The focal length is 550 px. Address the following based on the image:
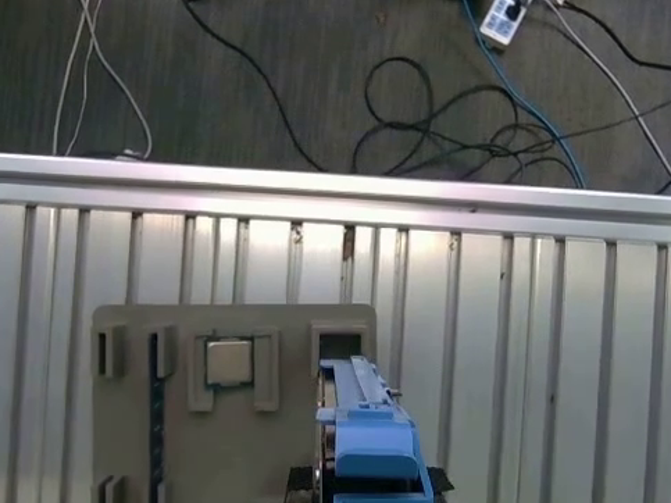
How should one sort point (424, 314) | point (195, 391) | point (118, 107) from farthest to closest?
1. point (118, 107)
2. point (424, 314)
3. point (195, 391)

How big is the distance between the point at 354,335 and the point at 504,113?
3.546 feet

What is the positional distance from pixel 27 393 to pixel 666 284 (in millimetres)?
492

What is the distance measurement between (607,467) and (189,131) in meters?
1.115

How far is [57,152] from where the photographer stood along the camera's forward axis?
49.95 inches

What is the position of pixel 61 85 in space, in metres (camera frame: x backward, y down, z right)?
(-1.281, -0.384, -0.634)

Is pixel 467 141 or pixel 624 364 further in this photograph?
pixel 467 141

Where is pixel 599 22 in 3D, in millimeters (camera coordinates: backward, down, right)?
(-1335, -541, 626)

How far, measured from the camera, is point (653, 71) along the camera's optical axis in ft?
4.373

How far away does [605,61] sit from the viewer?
1328 mm

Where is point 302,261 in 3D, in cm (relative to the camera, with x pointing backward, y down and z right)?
(-41.7, 0.8, -2.5)

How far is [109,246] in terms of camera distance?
1.349 ft

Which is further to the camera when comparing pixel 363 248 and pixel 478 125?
pixel 478 125

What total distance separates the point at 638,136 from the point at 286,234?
1203mm

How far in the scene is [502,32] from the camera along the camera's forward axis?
4.257 ft

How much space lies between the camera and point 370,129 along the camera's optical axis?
1.294m

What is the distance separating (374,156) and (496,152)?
285mm

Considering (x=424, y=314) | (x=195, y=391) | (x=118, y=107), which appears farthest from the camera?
(x=118, y=107)

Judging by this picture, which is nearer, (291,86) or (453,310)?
(453,310)

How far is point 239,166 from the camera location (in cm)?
127.6

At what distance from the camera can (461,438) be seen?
0.410 m

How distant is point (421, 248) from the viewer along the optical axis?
1.375 feet

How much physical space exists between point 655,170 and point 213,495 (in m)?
1.303
